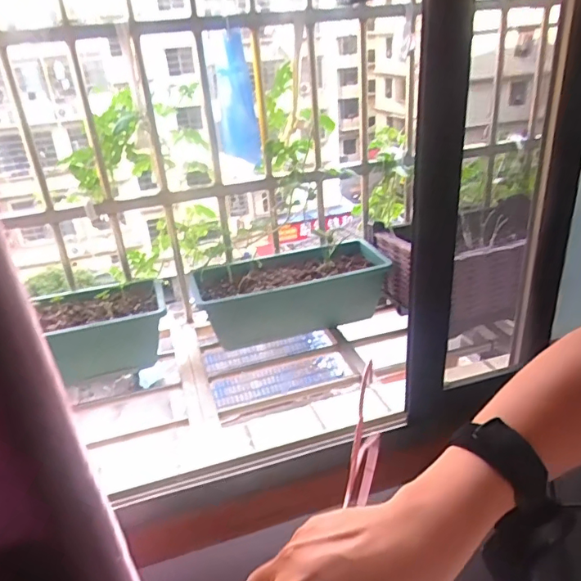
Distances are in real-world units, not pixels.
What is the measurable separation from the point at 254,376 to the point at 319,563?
2.616 ft

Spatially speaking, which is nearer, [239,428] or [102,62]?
[239,428]

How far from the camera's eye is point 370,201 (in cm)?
135.2

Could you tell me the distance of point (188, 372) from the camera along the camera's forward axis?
1.07 meters

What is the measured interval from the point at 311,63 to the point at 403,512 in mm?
1136

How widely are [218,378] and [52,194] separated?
0.53 m

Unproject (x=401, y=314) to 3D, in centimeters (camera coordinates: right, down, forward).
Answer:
(26.5, 5.8, 122.8)

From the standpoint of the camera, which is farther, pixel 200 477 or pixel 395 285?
pixel 395 285

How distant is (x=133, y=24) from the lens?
37.72 inches

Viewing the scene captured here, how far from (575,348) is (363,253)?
94.4cm

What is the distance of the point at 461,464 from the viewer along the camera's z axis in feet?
1.05

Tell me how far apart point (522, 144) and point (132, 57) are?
1028mm

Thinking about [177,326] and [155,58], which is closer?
[155,58]

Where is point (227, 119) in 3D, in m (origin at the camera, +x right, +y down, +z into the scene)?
(-0.134, -0.367, 1.097)

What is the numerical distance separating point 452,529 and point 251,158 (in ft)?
3.31

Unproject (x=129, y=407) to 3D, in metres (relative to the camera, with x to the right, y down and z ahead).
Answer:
(-0.307, 0.224, 0.980)

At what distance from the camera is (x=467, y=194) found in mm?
1501

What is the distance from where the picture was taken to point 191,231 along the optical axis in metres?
1.19

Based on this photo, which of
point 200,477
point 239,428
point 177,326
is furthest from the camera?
point 177,326

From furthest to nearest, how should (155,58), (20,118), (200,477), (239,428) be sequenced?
(155,58) > (20,118) > (239,428) > (200,477)

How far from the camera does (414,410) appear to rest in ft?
2.27

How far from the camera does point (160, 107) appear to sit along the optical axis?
1.18m

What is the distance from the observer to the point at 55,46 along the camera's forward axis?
0.93 m
